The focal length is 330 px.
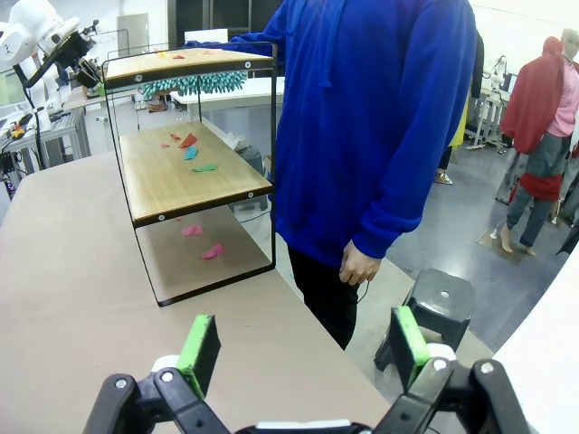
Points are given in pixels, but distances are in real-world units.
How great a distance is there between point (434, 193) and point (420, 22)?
236.6 cm

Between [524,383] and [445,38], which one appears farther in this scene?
[445,38]

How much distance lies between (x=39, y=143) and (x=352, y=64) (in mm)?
2108

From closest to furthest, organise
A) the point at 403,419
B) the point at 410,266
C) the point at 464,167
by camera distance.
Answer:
1. the point at 403,419
2. the point at 410,266
3. the point at 464,167

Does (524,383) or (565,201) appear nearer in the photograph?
(524,383)

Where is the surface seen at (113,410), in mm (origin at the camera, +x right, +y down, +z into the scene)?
(-59, 62, 85)

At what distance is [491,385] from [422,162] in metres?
0.477

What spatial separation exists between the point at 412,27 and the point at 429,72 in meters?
0.086

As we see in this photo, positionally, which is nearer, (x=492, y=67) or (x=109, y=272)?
(x=109, y=272)

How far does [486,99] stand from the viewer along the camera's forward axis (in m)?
3.396

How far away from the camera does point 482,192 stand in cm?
264.9

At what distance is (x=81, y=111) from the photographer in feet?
7.681

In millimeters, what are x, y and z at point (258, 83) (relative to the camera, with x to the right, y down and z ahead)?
(-226, -1009, 2165)

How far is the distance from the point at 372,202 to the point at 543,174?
1749 mm

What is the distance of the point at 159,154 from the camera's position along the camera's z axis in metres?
0.574

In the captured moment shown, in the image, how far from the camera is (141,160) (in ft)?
1.803

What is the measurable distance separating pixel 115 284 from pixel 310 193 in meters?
0.433

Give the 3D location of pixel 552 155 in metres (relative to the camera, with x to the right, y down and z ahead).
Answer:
(1.599, -0.425, 1.498)

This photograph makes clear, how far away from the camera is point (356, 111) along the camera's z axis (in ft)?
1.764

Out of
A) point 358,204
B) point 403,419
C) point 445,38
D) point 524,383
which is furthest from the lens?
point 358,204

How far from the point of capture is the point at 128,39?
495.5 cm

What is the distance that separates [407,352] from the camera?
123 millimetres

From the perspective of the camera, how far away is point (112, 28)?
4694 millimetres
